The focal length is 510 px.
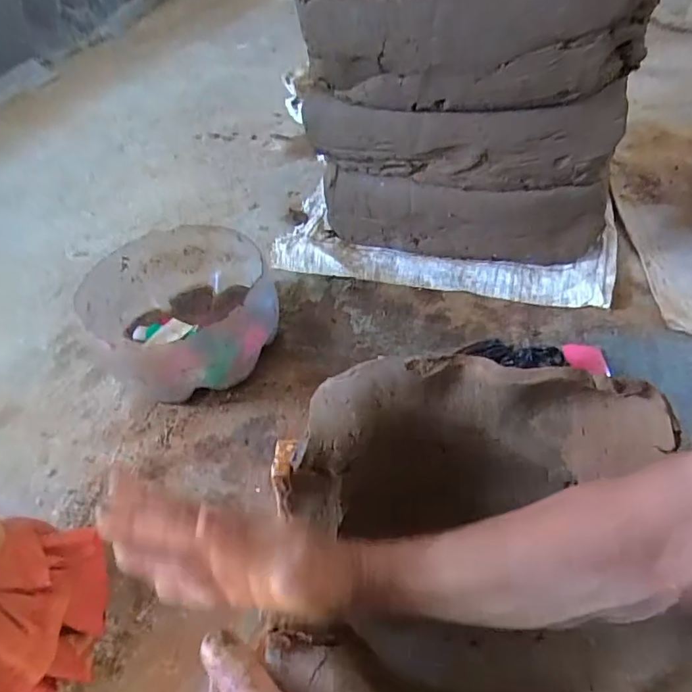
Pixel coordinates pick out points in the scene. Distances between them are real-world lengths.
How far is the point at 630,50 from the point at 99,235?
0.891 m

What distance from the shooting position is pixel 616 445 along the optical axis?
0.439 m

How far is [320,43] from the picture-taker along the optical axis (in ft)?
2.106

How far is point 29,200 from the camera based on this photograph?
1115 millimetres

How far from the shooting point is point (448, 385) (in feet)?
1.461

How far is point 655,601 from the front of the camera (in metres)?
0.305

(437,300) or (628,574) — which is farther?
(437,300)

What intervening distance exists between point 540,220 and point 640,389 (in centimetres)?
35.7

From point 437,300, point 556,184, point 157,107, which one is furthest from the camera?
point 157,107

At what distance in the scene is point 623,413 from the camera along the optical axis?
0.427 metres

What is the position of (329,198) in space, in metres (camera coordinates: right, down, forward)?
(-0.026, -0.234, 0.814)

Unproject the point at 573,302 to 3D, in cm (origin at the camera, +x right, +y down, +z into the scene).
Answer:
(32.0, -6.1, 71.6)

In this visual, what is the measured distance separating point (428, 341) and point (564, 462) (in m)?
0.279

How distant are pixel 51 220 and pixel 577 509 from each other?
3.612 feet

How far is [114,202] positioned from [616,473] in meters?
1.027

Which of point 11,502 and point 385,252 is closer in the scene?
point 11,502

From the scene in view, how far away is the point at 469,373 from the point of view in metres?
0.439

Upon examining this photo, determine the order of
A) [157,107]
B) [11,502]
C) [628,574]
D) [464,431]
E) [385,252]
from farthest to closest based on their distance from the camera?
[157,107] > [385,252] > [11,502] > [464,431] > [628,574]

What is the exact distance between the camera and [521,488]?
1.576 ft

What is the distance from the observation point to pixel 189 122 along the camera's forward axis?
136.8 cm

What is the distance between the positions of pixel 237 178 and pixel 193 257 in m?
0.424

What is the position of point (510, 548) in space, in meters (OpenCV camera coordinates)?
(0.108, 0.133, 0.333)
